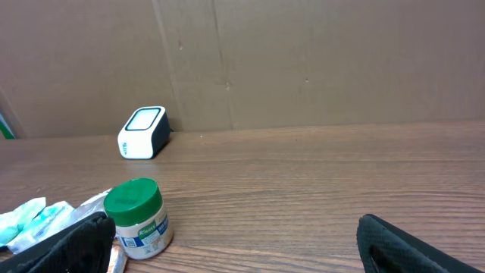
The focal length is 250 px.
1. Determine the left-right offset of the green-lidded jar @ 133,200 from the fingertips. Measure in cm. Just the number. Count right as positive.
-12.8
2. How far does the TCP still need to travel forward to reach the level of the green-lidded jar @ 133,200 (cm)? Just the number.
16.1
